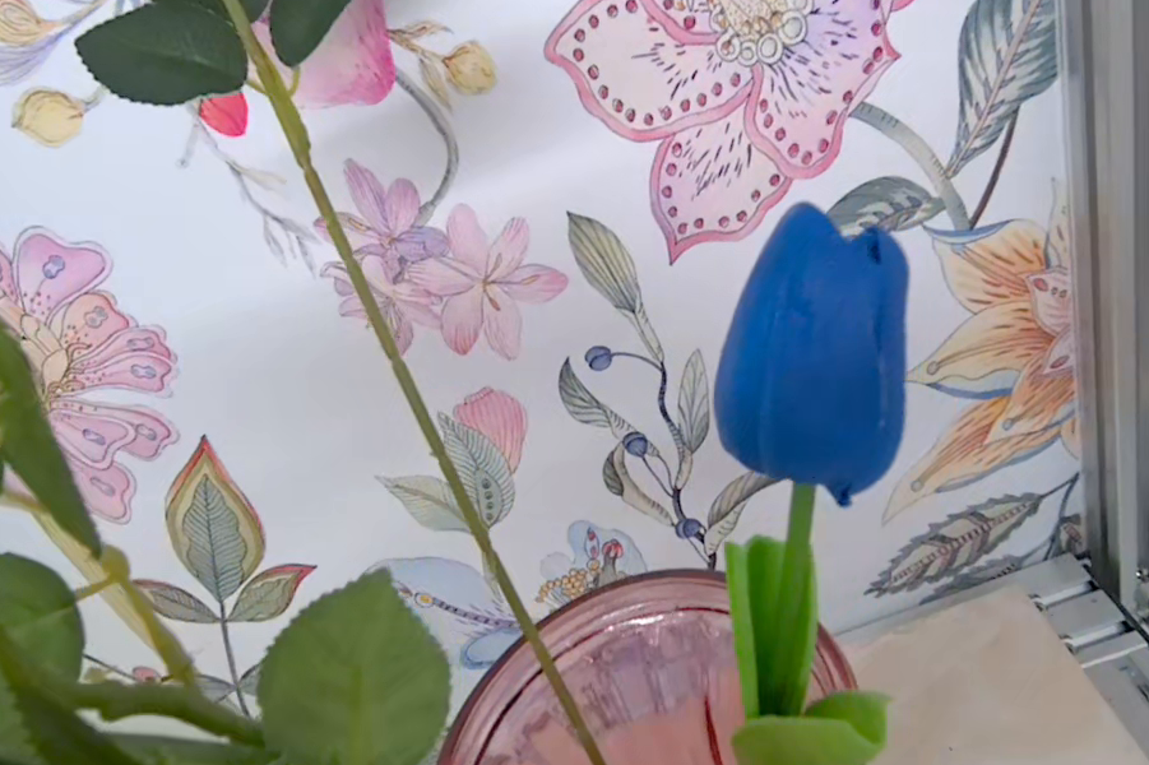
grip width for the blue tulip at <814, 346> (centimetres): 3.0
sensor-to-blue tulip at <814, 346> distance (centimetres): 13.5
